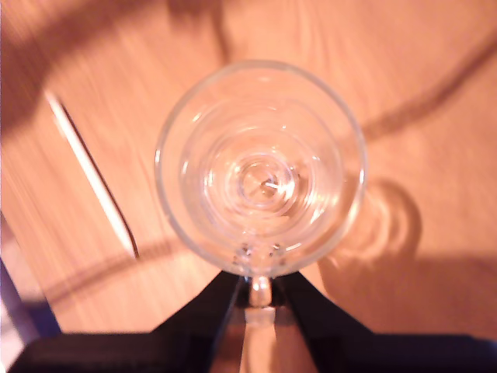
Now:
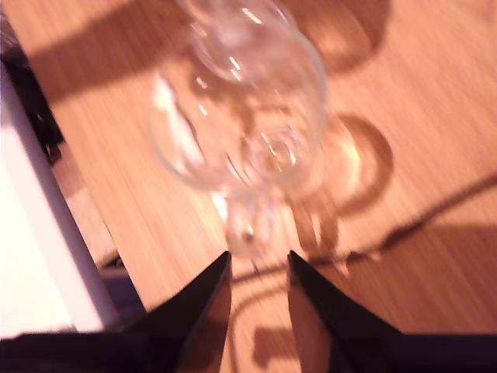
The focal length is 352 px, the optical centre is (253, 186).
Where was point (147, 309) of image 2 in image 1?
[49, 301]
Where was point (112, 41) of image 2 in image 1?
[22, 84]
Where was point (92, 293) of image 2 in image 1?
[2, 294]
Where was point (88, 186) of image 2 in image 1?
out of view
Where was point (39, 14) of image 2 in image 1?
out of view
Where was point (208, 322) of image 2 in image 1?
on the gripper
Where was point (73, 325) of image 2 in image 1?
out of view
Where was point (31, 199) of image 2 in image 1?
out of view
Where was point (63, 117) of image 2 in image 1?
out of view
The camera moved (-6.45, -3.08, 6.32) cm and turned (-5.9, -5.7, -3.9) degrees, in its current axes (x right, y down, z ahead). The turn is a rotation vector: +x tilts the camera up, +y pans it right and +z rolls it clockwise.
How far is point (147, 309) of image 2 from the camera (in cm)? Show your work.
Match in image 1: (49, 301)
Lens distortion: small
Corrected for the turn = (49, 301) rotated by (5.9, 5.7, 3.9) degrees = (92, 246)
Disparity in y = 246 - 309 = -63 px
Pixels from centre = 246 - 186 = 60 px
Depth = (focal length * move down - pixels from centre * move ahead) / disparity = (352 * (-3.08) - 60 * 6.32) / (-63) = (-1084.16 - 379.2) / (-63) = -1463.36 / (-63) = 23.2 cm
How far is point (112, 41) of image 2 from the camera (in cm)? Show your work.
Match in image 1: (22, 84)
Lens distortion: small
Corrected for the turn = (22, 84) rotated by (5.9, 5.7, 3.9) degrees = (70, 36)
Disparity in x = 70 - 112 = -42 px
Pixels from centre = 70 - 253 = -183 px
Depth = (focal length * move right - pixels from centre * move ahead) / disparity = (352 * (-6.45) - (-183) * 6.32) / (-42) = (-2270.4 - (-1156.56)) / (-42) = -1113.84 / (-42) = 26.5 cm
